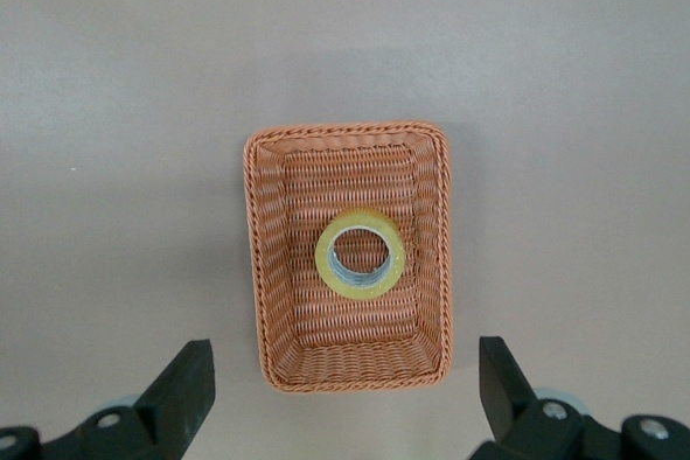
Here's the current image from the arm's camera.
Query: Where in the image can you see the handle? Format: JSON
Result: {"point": null}
Query: Please estimate how far the tape lies ahead of the gripper tips along its pointing axis. (in millimetres) Format: JSON
Result: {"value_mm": 393}
